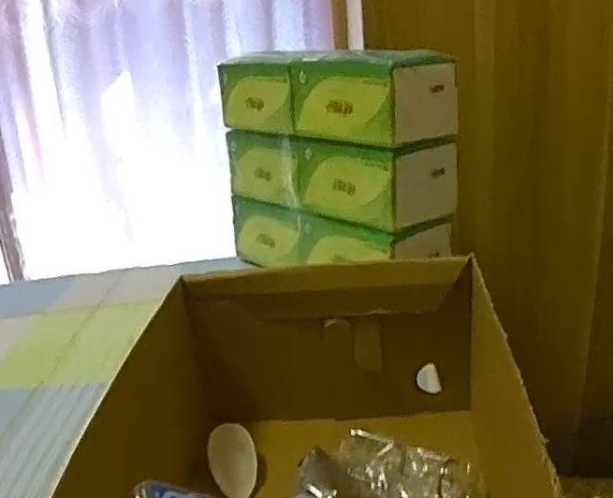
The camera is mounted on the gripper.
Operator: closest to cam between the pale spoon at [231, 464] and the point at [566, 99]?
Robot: pale spoon at [231, 464]
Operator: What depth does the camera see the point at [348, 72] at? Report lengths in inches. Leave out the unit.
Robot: 25.5
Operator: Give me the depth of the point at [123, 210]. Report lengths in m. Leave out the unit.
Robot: 1.758
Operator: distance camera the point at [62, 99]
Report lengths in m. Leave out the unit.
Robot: 1.654
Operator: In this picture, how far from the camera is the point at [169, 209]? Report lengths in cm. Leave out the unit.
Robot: 176.4
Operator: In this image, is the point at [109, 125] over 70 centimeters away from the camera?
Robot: yep
